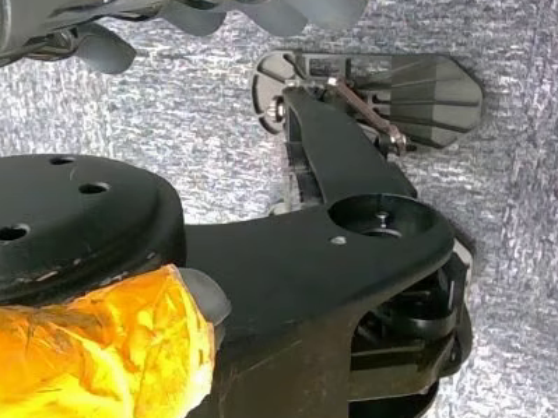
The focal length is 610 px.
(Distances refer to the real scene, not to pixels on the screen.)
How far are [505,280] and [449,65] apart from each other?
0.234 m

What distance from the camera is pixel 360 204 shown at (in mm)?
275

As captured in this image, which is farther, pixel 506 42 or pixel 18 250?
pixel 506 42

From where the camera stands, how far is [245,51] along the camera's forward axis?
66.0 cm

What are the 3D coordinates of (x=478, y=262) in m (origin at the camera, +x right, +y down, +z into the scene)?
(0.204, 0.054, 0.659)

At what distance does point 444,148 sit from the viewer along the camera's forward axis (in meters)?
0.619

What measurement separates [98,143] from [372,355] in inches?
25.99

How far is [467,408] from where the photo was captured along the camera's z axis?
0.743 metres

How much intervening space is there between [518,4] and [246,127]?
0.303 m

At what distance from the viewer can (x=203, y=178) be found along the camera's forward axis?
75.6 centimetres

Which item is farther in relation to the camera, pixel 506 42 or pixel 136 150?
pixel 136 150

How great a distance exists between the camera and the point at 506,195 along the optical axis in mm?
615

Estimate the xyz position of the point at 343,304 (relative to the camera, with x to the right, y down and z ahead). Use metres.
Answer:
(0.019, 0.029, 0.191)

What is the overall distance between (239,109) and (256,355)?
0.551 meters

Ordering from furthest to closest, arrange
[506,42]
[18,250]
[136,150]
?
[136,150], [506,42], [18,250]

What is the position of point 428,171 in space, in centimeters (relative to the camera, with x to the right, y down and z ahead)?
(14.9, -3.9, 63.4)

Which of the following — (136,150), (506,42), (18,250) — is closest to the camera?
(18,250)

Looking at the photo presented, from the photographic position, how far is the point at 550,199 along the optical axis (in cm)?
60.3

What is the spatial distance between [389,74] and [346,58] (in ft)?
0.152

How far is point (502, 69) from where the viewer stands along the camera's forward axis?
56.7 cm

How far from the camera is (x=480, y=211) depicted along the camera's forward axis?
2.079ft

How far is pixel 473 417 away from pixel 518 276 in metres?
0.201
